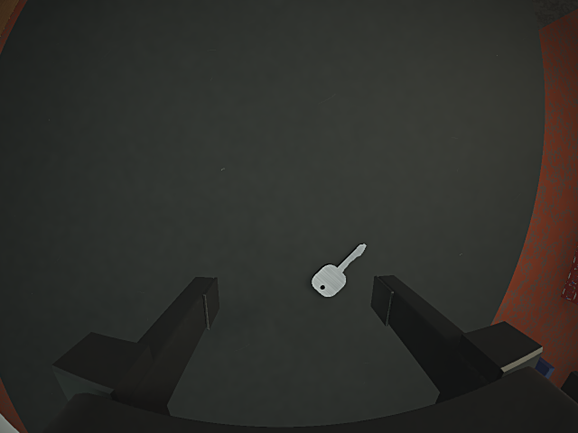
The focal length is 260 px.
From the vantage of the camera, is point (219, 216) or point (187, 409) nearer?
point (219, 216)

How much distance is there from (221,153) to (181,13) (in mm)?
148

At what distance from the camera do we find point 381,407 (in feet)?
0.719

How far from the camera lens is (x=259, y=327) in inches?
8.00

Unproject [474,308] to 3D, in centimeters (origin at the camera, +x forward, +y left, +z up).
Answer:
(20.6, -19.4, -9.4)

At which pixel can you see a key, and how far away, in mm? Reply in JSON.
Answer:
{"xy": [334, 274], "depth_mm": 195}

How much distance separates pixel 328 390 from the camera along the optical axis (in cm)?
21.4

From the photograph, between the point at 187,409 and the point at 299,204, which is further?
the point at 187,409

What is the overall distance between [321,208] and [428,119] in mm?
121

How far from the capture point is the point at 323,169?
7.42 inches

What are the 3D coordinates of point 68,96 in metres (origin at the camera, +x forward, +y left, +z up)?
(0.174, 0.228, 0.127)

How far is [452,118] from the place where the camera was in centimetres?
18.4

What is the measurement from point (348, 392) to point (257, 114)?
27.4 centimetres

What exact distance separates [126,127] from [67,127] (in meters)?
0.085

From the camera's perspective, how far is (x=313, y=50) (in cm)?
17.7

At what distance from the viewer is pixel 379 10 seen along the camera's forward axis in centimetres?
17.1

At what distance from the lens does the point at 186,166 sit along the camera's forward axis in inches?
7.34
